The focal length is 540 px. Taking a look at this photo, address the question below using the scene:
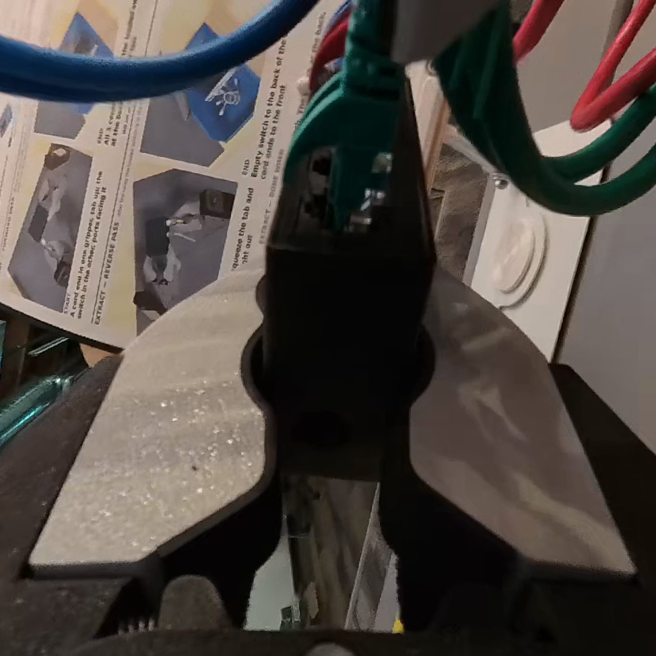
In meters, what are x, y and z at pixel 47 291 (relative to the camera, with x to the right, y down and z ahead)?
(-0.220, -0.030, 0.432)

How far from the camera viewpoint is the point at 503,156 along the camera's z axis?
7.9 cm

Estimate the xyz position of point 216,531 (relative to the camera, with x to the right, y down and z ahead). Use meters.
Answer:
(-0.014, 0.025, 0.069)

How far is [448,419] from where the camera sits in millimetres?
83

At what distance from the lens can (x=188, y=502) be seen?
71mm

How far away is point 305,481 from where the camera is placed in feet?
15.985

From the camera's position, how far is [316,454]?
0.102 metres

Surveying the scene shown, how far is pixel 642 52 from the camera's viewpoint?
347mm

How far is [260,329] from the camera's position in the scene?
0.331 ft

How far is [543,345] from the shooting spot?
0.398 meters

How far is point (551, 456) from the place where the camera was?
0.077m
